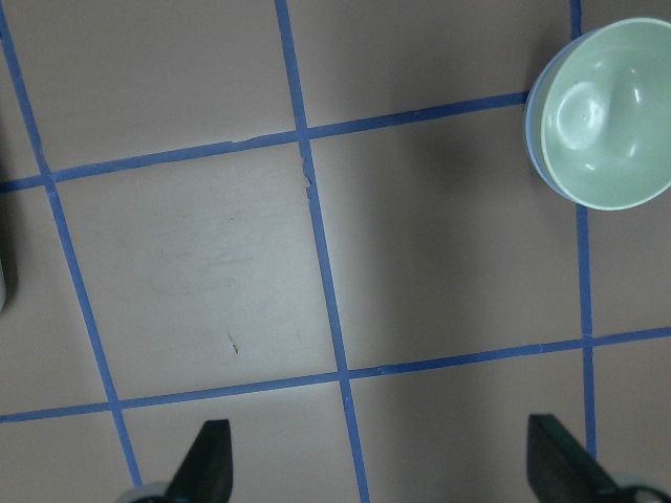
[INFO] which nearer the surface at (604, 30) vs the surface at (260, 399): the surface at (604, 30)
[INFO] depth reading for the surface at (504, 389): 490 mm
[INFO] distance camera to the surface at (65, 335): 489 mm
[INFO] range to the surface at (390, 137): 432 mm
